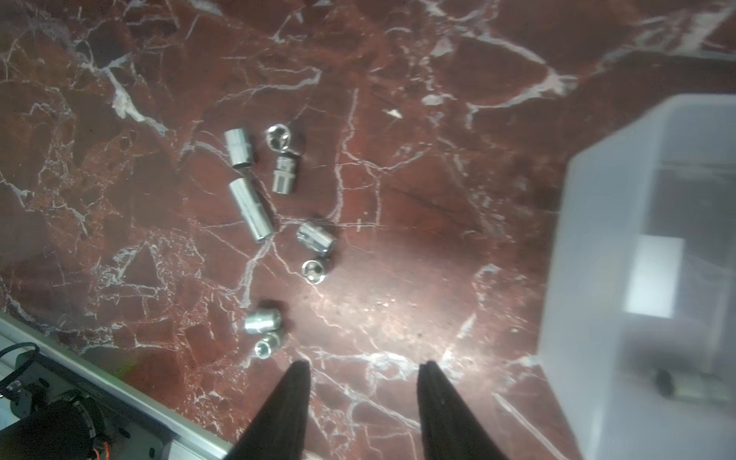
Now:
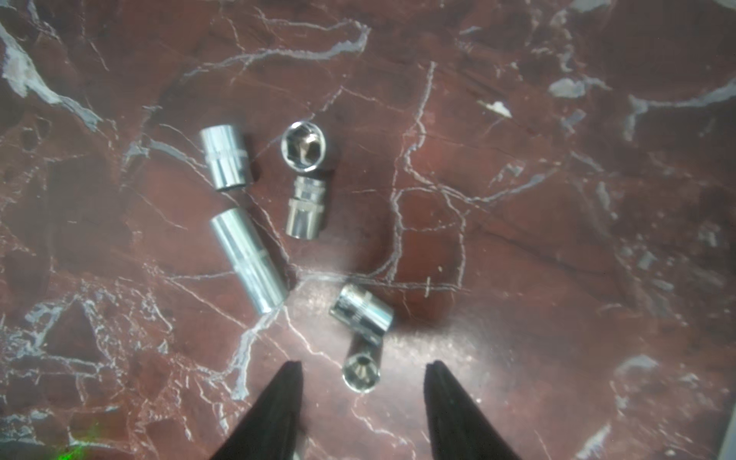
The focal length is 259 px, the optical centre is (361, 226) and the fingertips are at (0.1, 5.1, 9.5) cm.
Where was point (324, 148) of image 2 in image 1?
[290, 138]
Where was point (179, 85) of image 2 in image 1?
[213, 107]
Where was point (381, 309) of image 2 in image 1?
[325, 236]
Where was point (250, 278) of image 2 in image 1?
[249, 219]
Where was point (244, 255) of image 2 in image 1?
[246, 204]
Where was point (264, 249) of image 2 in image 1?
[260, 202]
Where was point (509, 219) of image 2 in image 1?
[404, 179]
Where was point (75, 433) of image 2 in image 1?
[139, 338]
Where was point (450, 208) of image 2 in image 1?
[369, 174]
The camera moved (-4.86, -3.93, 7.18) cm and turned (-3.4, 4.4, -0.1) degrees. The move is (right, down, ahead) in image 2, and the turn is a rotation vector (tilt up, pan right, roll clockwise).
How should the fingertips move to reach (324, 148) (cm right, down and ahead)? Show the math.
In image 1: (290, 138)
Lens distortion: small
With the camera's turn undone = (290, 138) rotated by (3.4, -4.4, 0.1) degrees = (266, 118)
Shift in x = 266 - 324 = -58 px
Pixels from centre = 266 - 361 = -95 px
Depth = (focal length · move right - pixels from centre · move ahead) / shift = (259 · (-4.86) - (-95) · 7.18) / (-58) = (-1258.74 - (-682.1)) / (-58) = -576.64 / (-58) = 9.9 cm
Right of the camera ≈ -1.4 cm
Down from the camera ≈ -2.8 cm
From the fingertips = (right, down, depth) - fingertips = (-1.4, -2.8, 9.9) - (0.1, 5.1, 9.5) = (-1.5, -7.9, 0.4) cm
Would the fingertips close on that exact spot? no
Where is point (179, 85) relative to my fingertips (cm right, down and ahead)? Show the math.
In image 1: (213, 107)
Lens distortion: small
With the camera's turn undone = (213, 107) rotated by (3.4, -4.4, 0.1) degrees = (180, 81)
Shift in y = 81 - 85 = -4 px, too small to triangulate
Depth by eye ≈ 13.0 cm
Right of the camera ≈ -9.1 cm
Down from the camera ≈ -6.6 cm
From the fingertips = (right, down, depth) - fingertips = (-9.1, -6.6, 13.0) - (0.1, 5.1, 9.5) = (-9.2, -11.7, 3.5) cm
Would the fingertips close on that exact spot? no
